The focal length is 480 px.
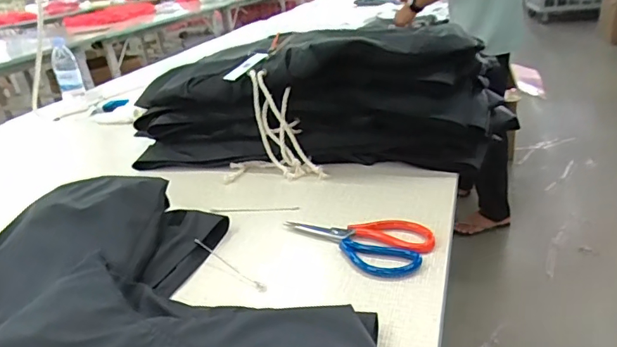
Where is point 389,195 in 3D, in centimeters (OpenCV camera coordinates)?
(12.1, 3.2, 70.7)

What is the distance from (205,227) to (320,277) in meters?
0.17

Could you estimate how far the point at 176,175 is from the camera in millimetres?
847

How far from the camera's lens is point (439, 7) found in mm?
2083

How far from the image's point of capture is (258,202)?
28.16 inches

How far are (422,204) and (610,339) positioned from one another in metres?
1.15

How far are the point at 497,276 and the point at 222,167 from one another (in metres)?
1.45

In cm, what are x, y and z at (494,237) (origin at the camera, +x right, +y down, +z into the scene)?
(77.4, 26.5, 198.3)

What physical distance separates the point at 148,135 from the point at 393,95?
47.9cm

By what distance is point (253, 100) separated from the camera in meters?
0.79

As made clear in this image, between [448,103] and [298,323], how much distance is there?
0.44 meters

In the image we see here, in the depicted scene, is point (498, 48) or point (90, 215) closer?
point (90, 215)

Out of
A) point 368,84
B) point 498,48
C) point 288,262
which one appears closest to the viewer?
point 288,262

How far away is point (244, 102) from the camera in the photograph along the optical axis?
0.80 metres

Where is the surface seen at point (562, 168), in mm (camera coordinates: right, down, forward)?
(1285, -27, 2413)

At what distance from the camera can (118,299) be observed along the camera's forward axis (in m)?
0.46

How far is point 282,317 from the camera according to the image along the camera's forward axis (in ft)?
1.43

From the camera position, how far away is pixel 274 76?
770 mm

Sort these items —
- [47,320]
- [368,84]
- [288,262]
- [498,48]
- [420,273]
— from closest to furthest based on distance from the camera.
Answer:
[47,320], [420,273], [288,262], [368,84], [498,48]

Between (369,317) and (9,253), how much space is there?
0.42m

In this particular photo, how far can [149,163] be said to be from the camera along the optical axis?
882 millimetres

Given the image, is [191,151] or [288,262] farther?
[191,151]

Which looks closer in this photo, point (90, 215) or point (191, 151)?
point (90, 215)
